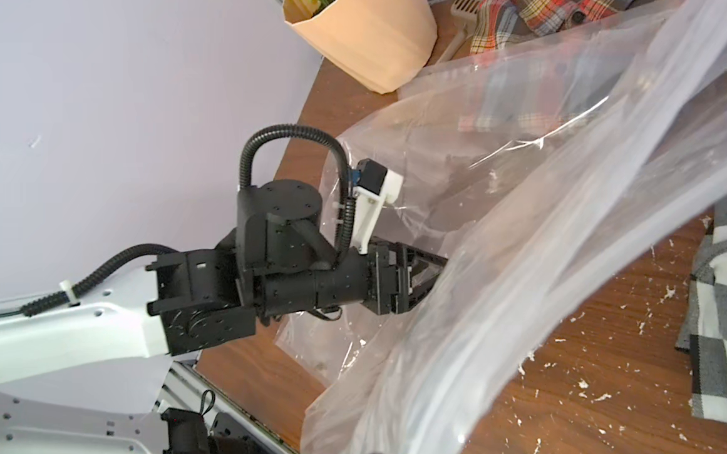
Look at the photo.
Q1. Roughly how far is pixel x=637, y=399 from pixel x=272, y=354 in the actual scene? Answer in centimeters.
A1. I'd say 46.6 centimetres.

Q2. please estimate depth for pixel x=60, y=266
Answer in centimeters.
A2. I'd say 65.9 centimetres.

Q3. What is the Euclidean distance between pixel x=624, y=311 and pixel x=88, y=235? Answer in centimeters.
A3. About 75.1 centimetres.

